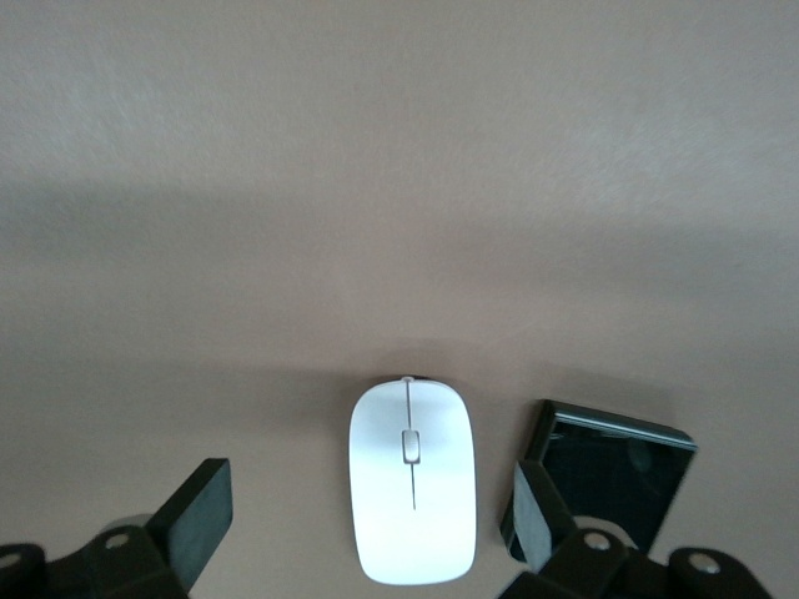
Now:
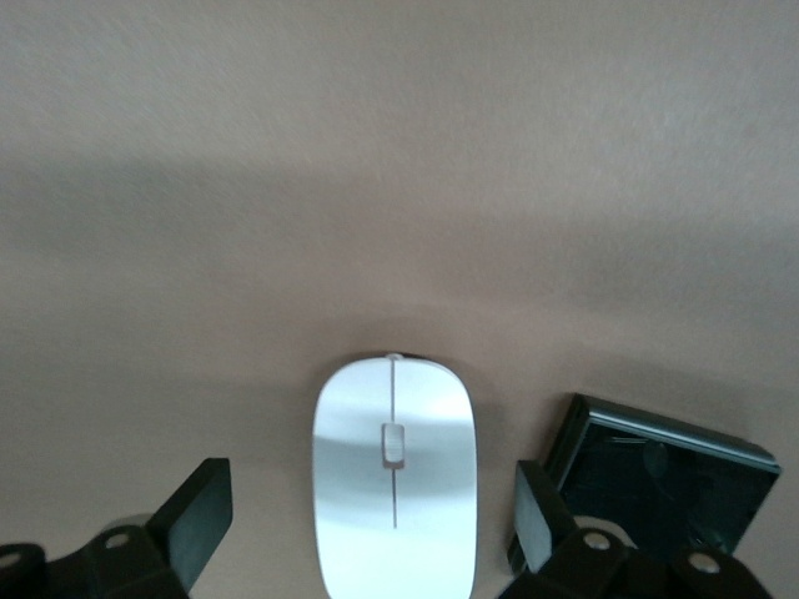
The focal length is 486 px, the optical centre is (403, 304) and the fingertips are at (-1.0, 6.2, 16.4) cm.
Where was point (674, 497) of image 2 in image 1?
[622, 473]
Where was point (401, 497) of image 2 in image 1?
[418, 486]
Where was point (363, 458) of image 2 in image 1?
[389, 457]
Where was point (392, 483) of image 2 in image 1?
[411, 475]
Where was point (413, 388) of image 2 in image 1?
[424, 402]
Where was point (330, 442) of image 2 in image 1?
[363, 446]
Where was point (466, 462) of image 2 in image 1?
[467, 459]
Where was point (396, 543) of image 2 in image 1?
[415, 522]
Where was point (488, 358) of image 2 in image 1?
[478, 376]
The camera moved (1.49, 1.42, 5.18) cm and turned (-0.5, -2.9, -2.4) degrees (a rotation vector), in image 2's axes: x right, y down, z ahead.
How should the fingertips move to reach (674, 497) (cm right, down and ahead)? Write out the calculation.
Match in image 1: (622, 473)
Lens distortion: small
Corrected for the turn = (622, 473) rotated by (0.5, 2.9, 2.4) degrees = (644, 482)
Disparity in x = 644 - 674 = -30 px
Pixels from centre = 644 - 403 = 241 px
Depth = (focal length · move right - pixels from centre · move ahead) / disparity = (486 · 1.49 - 241 · 5.18) / (-30) = (724.14 - 1248.38) / (-30) = -524.24 / (-30) = 17.5 cm
Right of the camera ≈ 9.9 cm
Down from the camera ≈ 7.0 cm
Offset = (right, down, depth) - fingertips = (9.9, 7.0, 17.5) - (-1.0, 6.2, 16.4) = (10.9, 0.8, 1.1) cm
Between the fingers? no
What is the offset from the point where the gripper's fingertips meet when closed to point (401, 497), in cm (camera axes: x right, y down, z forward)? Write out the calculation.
Match in image 1: (418, 486)
Lens distortion: small
Corrected for the turn = (418, 486) rotated by (0.5, 2.9, 2.4) degrees = (435, 483)
Disparity in x = 435 - 401 = 34 px
Pixels from centre = 435 - 403 = 32 px
Depth = (focal length · move right - pixels from centre · move ahead) / disparity = (486 · 1.49 - 32 · 5.18) / 34 = (724.14 - 165.76) / 34 = 558.38 / 34 = 16.4 cm
Right of the camera = (x - centre x) · depth / focal length = (401 - 403) · 16.4 / 486 = -0.1 cm
Down from the camera = (y - centre y) · depth / focal length = (497 - 304) · 16.4 / 486 = 6.5 cm
Offset = (right, down, depth) - fingertips = (-0.1, 6.5, 16.4) - (-1.0, 6.2, 16.4) = (0.9, 0.3, 0.0) cm
Between the fingers? yes
